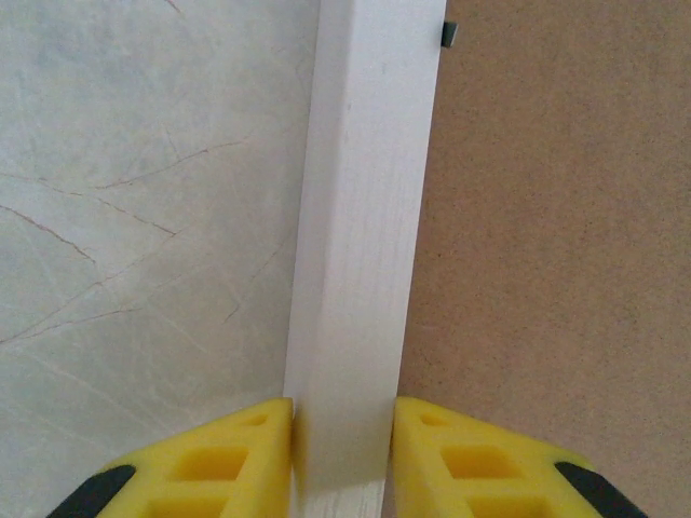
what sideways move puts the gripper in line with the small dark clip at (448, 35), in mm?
19 millimetres to the right
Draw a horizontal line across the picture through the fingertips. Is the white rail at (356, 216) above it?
yes
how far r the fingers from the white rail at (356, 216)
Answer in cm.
4.6 centimetres
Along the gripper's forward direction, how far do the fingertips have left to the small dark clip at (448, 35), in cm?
2.0 centimetres
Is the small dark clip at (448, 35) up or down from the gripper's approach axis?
up
